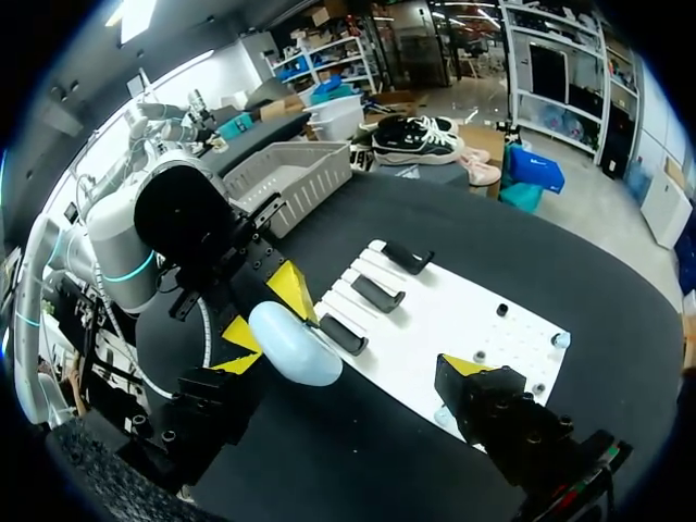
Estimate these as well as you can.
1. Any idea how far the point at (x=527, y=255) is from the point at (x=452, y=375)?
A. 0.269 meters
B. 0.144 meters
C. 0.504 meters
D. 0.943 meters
A
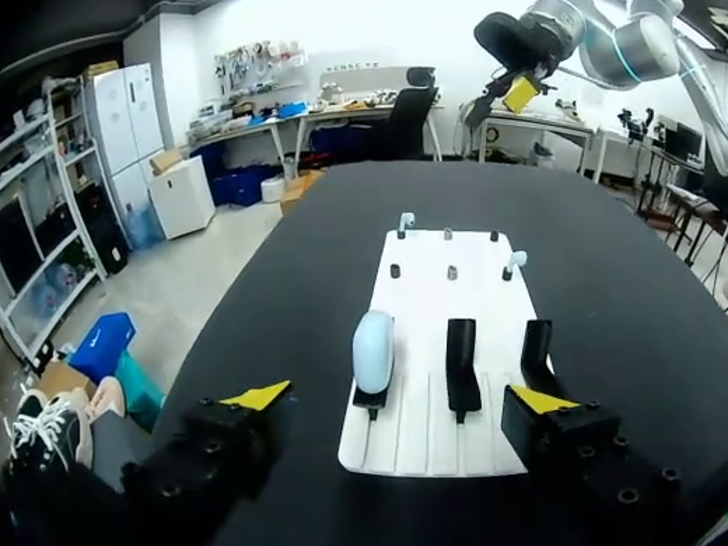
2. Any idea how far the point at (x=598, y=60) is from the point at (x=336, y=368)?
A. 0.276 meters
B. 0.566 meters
B
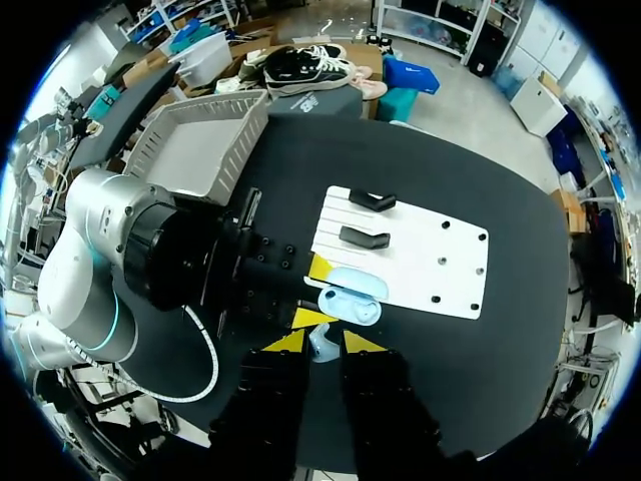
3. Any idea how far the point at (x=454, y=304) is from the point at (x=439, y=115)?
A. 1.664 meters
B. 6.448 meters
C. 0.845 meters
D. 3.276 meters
A
